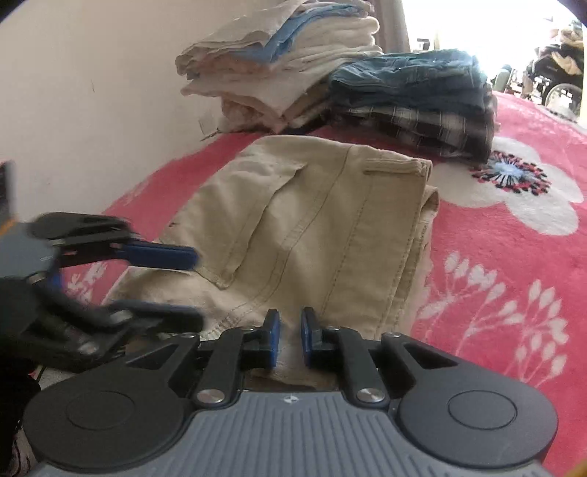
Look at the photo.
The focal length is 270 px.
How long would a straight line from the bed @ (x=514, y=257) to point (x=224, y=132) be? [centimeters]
51.8
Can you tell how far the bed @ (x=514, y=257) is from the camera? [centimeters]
16.7
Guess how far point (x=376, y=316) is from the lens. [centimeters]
14.8
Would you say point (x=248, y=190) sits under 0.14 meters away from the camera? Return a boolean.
false
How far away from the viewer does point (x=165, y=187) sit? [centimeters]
38.5
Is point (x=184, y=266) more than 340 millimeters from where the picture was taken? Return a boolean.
false
